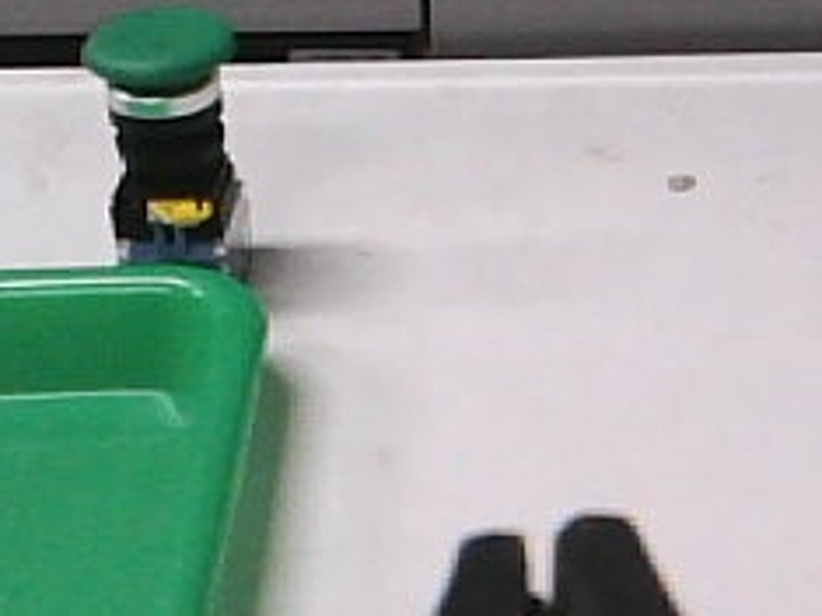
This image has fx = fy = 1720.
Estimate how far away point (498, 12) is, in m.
0.605
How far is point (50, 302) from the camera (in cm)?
42.4
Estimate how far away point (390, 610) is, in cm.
36.2
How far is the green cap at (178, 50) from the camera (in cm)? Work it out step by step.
Actual size ≈ 3.6 cm
Edge pixels: (85, 50), (232, 50)
Size in the image = 232 − 85 = 147 px
Depth = focal length × actual size ÷ size in the image = 1720 × 3.6 ÷ 147 = 42.1 cm
